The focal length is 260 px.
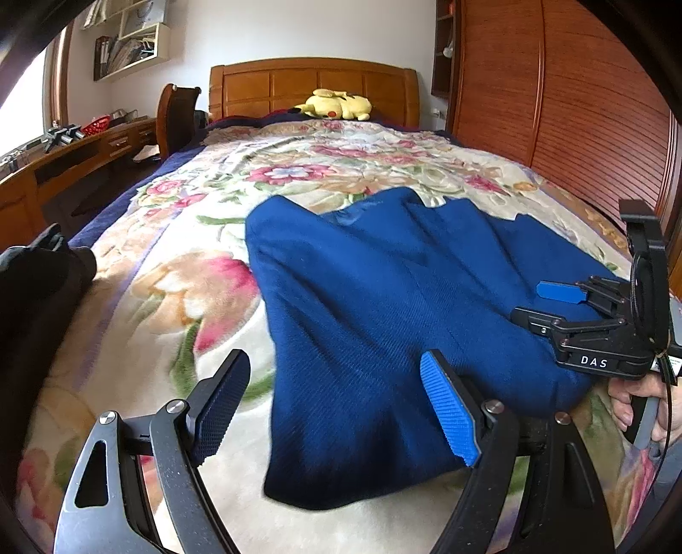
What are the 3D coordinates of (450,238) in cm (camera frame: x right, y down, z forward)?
(13.8, -5.6, 28.7)

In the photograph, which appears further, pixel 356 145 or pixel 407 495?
pixel 356 145

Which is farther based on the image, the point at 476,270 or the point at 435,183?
the point at 435,183

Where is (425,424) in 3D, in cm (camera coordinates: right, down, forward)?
(4.2, 6.4, 10.5)

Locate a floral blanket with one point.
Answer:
(299, 171)

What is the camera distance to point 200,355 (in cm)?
18.2

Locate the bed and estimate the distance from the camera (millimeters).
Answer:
(179, 264), 268 millimeters

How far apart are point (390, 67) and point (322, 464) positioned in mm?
2068

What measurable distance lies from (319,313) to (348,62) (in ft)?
6.20

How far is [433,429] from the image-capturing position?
0.338ft

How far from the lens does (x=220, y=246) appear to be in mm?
300

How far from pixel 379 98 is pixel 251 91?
2.790 feet

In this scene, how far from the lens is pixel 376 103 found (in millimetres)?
1455

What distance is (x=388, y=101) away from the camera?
57.54 inches

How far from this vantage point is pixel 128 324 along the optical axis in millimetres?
194

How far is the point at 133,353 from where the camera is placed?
17.0 cm

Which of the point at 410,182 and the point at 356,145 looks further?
the point at 356,145

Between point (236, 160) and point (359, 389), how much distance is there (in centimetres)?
77.0

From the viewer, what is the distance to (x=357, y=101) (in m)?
1.29
